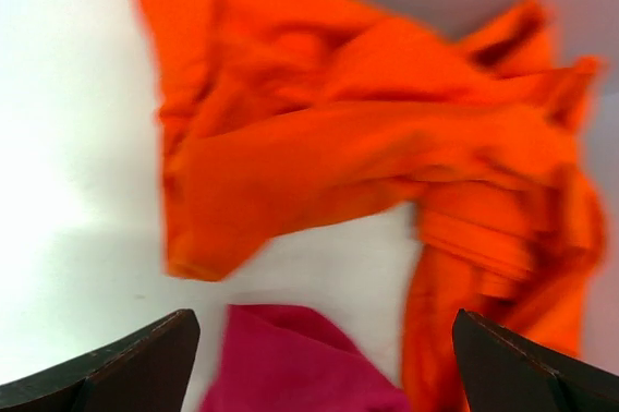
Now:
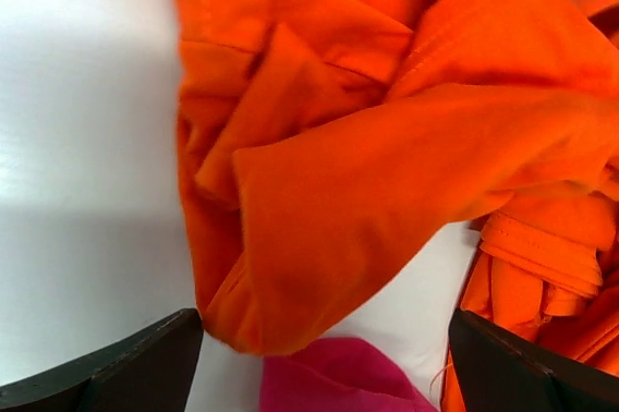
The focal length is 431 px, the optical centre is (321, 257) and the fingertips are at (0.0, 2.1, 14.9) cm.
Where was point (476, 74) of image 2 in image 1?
[367, 94]
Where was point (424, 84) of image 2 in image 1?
[326, 102]
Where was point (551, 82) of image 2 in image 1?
[430, 98]
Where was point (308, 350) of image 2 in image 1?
[262, 311]
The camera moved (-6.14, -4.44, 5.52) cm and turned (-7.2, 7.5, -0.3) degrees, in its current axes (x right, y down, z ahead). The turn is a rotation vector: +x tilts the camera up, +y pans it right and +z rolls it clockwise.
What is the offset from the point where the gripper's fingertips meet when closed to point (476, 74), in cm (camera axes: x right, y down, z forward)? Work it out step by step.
Same point in image 1: (367, 94)
Lens distortion: small
Without the rotation = (367, 94) rotated by (7.2, -7.5, 0.3) degrees = (312, 30)
Shift in x = 312 - 476 = -164 px
Pixels from centre = 312 - 321 = -9 px
Depth = (focal length * move right - pixels from centre * move ahead) / shift = (431 * (-6.14) - (-9) * 5.52) / (-164) = (-2646.34 - (-49.68)) / (-164) = -2596.66 / (-164) = 15.8 cm
Right of the camera = (x - centre x) * depth / focal length = (476 - 321) * 15.8 / 431 = 5.7 cm
Down from the camera = (y - centre y) * depth / focal length = (74 - 257) * 15.8 / 431 = -6.7 cm
Offset = (right, down, depth) - fingertips = (5.7, -6.7, 15.8) - (0.0, 2.1, 14.9) = (5.7, -8.8, 0.9) cm
Between the fingers? no
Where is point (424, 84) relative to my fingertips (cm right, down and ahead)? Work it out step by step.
Same point in image 1: (326, 102)
Lens distortion: small
Without the rotation = (326, 102) rotated by (7.2, -7.5, 0.3) degrees = (269, 36)
Shift in x = 269 - 424 = -155 px
Pixels from centre = 269 - 321 = -52 px
Depth = (focal length * move right - pixels from centre * move ahead) / shift = (431 * (-6.14) - (-52) * 5.52) / (-155) = (-2646.34 - (-287.04)) / (-155) = -2359.3 / (-155) = 15.2 cm
Right of the camera = (x - centre x) * depth / focal length = (424 - 321) * 15.2 / 431 = 3.6 cm
Down from the camera = (y - centre y) * depth / focal length = (84 - 257) * 15.2 / 431 = -6.1 cm
Offset = (right, down, depth) - fingertips = (3.6, -6.1, 15.2) - (0.0, 2.1, 14.9) = (3.6, -8.2, 0.3) cm
Between the fingers? no
